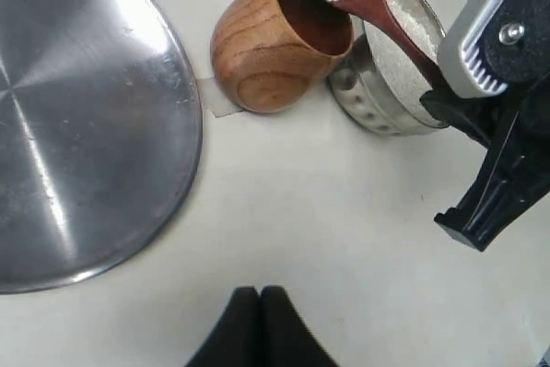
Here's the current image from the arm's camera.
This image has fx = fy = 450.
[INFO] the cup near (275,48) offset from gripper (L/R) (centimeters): 1.1 right
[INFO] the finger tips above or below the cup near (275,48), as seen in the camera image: below
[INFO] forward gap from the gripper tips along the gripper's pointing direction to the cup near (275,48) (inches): 7.0
